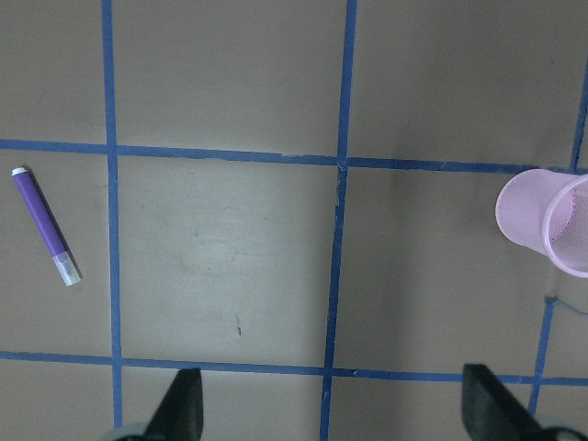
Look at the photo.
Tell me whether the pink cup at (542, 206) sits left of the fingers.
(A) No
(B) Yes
A

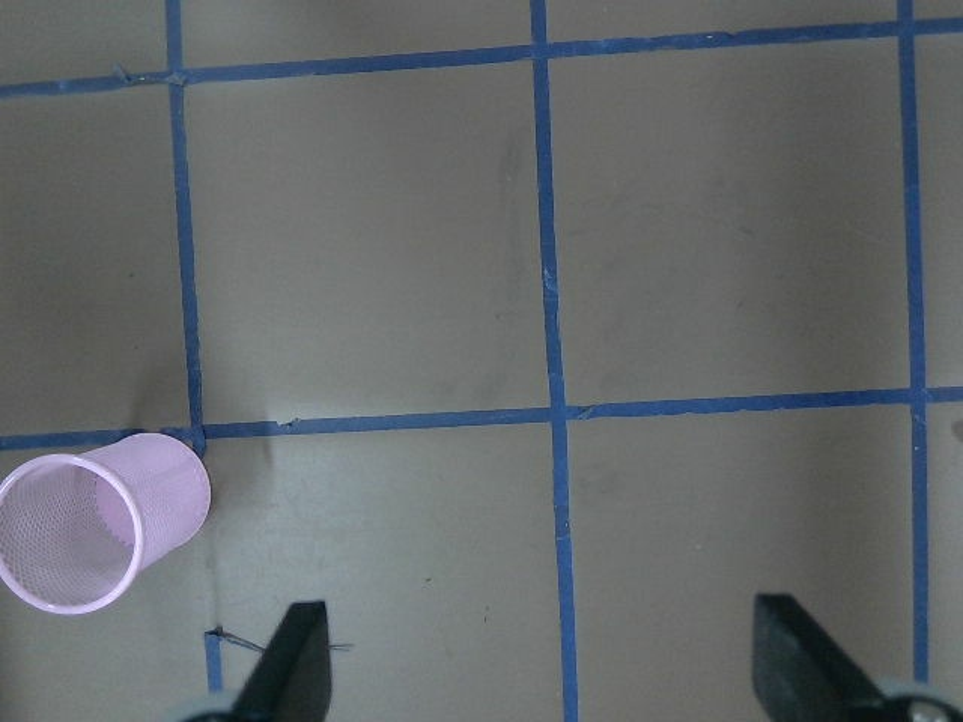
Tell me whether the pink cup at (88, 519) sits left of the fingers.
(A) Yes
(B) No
A

